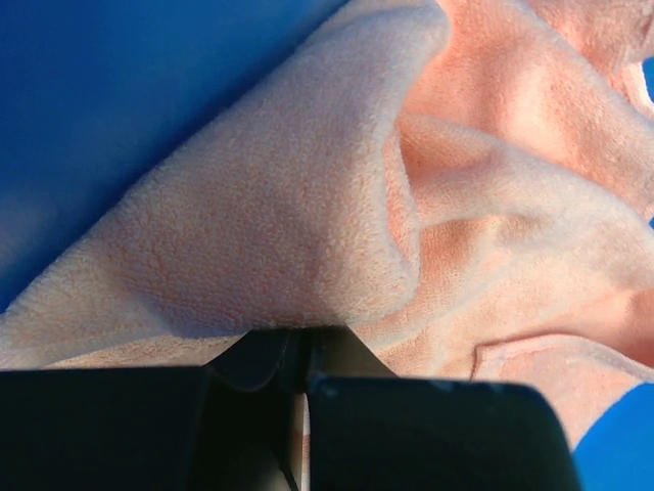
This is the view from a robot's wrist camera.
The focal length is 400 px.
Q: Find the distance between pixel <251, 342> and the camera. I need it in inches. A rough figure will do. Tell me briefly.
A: About 4 inches.
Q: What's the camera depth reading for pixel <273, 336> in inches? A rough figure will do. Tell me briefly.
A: That's 4 inches.
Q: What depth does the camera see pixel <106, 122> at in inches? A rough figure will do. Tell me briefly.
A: The camera is 4 inches from pixel <106, 122>.
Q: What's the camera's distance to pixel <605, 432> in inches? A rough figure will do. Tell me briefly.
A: About 9 inches.
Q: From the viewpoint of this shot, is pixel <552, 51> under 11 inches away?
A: yes
